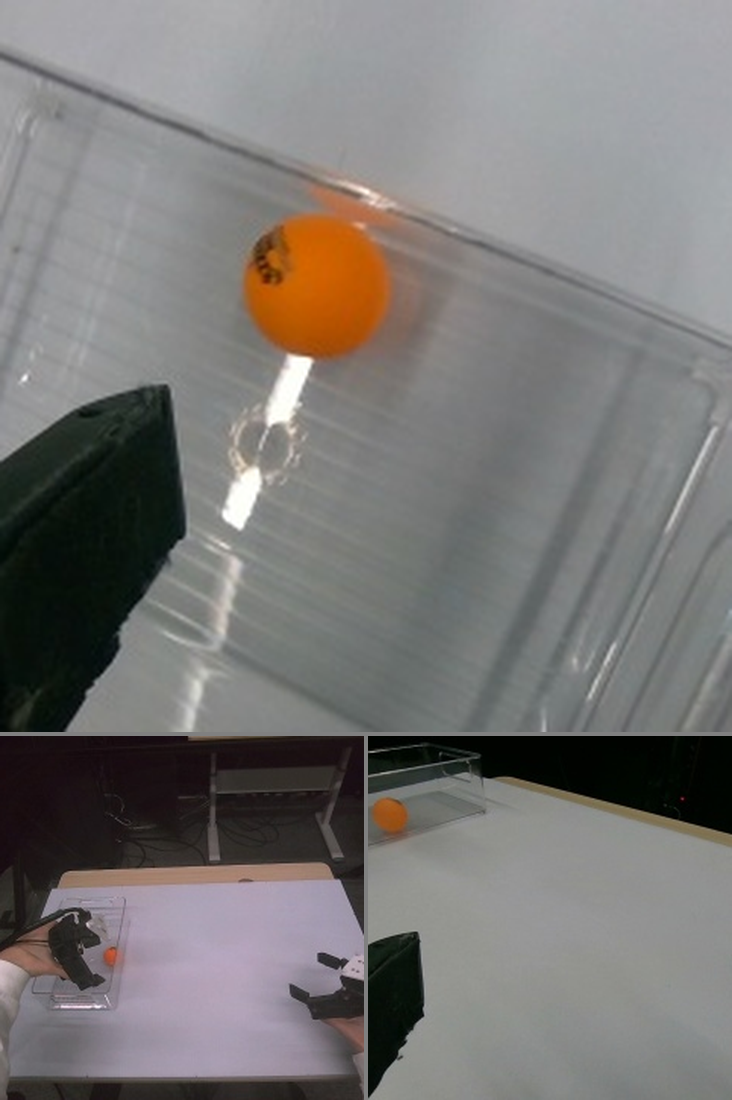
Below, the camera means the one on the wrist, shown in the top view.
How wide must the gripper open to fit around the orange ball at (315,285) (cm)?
About 4 cm across.
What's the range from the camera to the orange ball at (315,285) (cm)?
17 cm from the camera.
